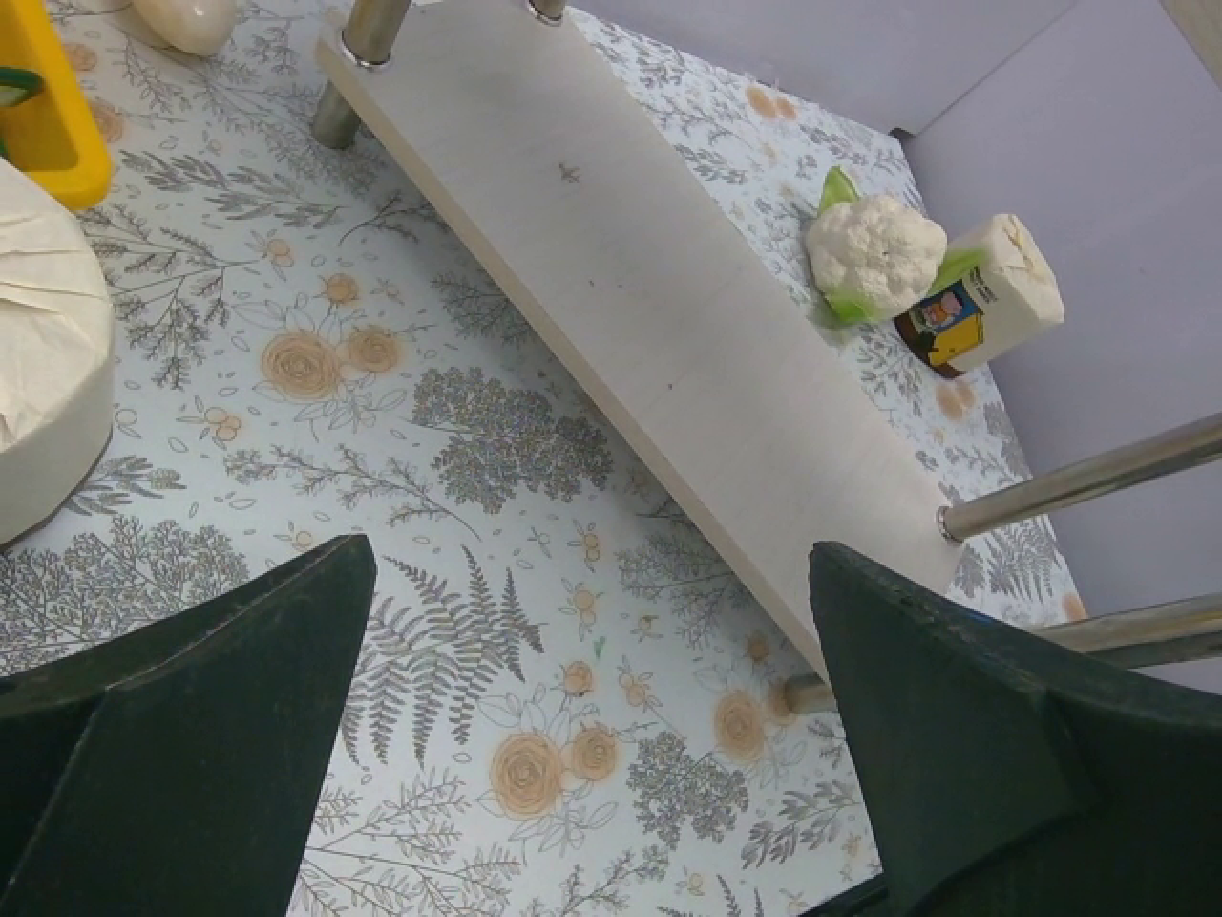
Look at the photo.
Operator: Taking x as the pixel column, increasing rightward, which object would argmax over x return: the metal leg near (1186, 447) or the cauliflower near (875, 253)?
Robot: The metal leg
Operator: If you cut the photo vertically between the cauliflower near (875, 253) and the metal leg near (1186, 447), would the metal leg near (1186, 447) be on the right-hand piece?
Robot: Yes
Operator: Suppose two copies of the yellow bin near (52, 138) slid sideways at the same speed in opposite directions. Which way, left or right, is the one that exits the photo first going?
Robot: Left
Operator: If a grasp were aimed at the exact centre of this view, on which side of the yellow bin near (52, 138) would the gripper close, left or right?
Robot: Right
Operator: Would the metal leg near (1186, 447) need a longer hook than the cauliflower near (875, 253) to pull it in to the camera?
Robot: No
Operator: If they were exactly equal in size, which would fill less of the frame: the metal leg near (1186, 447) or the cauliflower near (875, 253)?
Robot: The cauliflower
